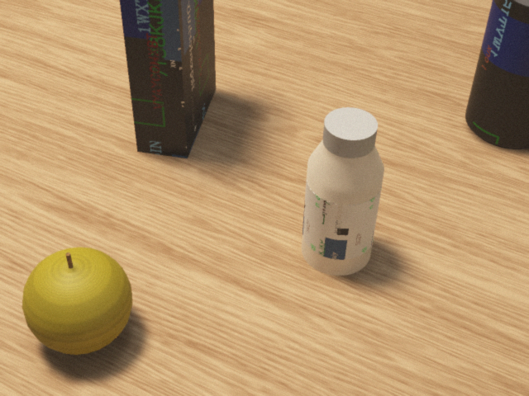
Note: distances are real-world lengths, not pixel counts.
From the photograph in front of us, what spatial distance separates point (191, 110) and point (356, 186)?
0.17m

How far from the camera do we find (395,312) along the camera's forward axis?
47.6 centimetres

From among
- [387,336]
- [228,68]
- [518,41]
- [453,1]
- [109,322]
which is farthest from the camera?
[453,1]

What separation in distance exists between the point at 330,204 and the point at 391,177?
0.12 m

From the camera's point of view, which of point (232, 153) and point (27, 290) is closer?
point (27, 290)

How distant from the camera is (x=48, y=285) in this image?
0.42 metres

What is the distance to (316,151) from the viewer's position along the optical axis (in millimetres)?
457

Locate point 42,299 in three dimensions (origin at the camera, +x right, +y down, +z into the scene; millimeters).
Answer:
(-117, 53, 416)

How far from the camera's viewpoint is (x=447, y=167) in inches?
22.63

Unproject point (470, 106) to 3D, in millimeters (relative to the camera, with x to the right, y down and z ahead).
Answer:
(156, -70, 597)

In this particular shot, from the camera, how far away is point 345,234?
1.545 feet

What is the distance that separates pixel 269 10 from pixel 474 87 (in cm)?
23.2

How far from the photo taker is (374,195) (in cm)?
45.9

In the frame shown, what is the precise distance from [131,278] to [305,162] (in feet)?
0.53

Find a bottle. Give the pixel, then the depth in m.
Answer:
(342, 194), 0.449 m

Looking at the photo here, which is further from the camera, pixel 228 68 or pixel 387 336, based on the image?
pixel 228 68

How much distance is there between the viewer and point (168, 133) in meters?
0.56

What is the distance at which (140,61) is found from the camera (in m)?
0.53
